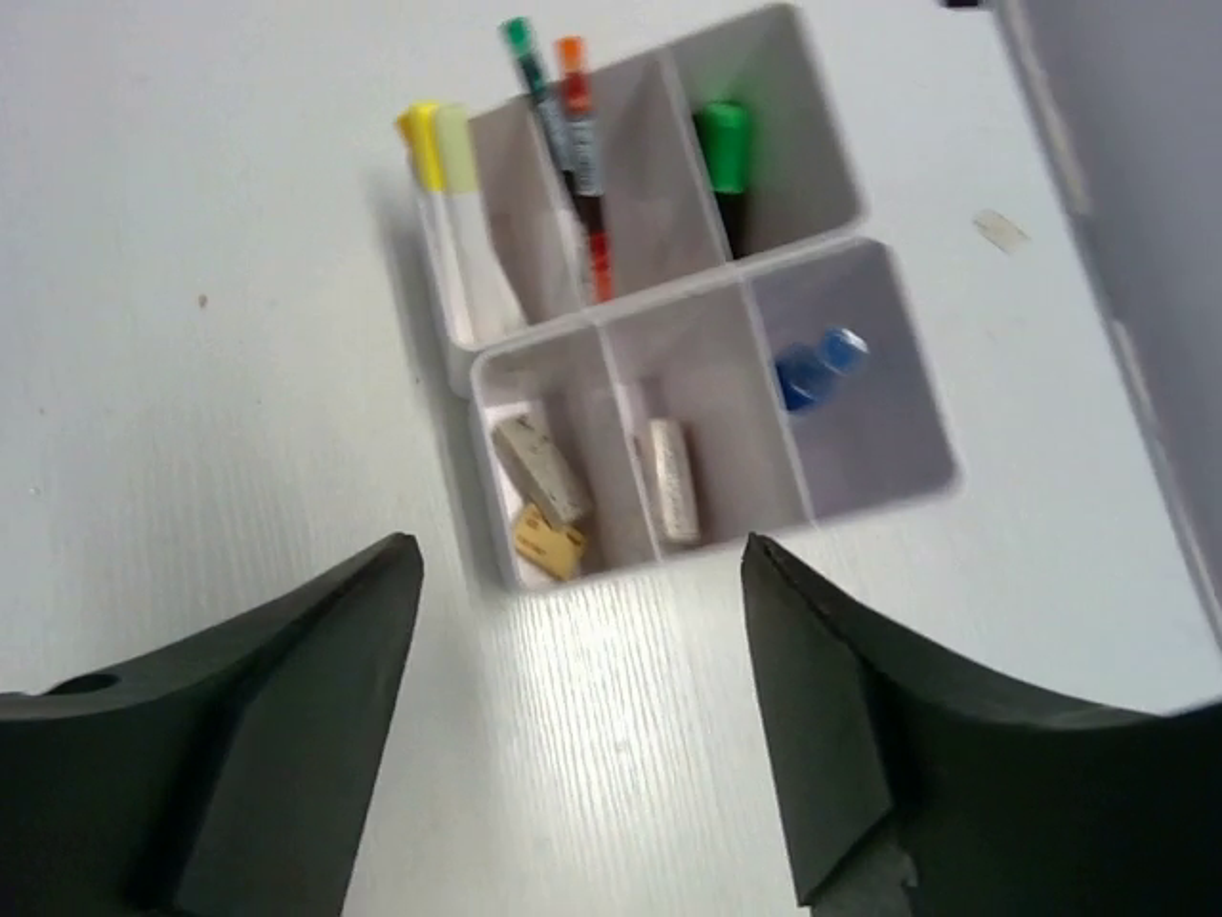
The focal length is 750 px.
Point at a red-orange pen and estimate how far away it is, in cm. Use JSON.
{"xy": [575, 85], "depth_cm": 28.4}
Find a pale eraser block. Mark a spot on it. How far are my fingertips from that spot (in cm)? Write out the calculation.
Where the fingertips would meet: at (579, 553), depth ≈ 14.9 cm
Pale eraser block: at (531, 459), depth ≈ 34.7 cm
Forward = object depth − fingertip depth = 34.7 − 14.9 = 19.8 cm
Right of the fingertips ≈ -3.1 cm
Down from the fingertips ≈ -2.1 cm
Distance = √(forward² + right² + down²) = √(19.8² + (-3.1)² + (-2.1)²) = 20.2 cm
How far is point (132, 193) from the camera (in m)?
0.341
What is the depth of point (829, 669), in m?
0.097
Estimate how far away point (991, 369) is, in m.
0.425
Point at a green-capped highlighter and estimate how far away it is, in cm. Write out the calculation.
Location: (722, 123)
Opposite edges: (719, 102), (744, 228)
Span in the image = √((744 − 719)² + (228 − 102)²) = 128 px
Actual span ≈ 5.4 cm
Distance from the camera = focal length × actual span / span in the image = 750 × 5.4 / 128 = 31.6 cm
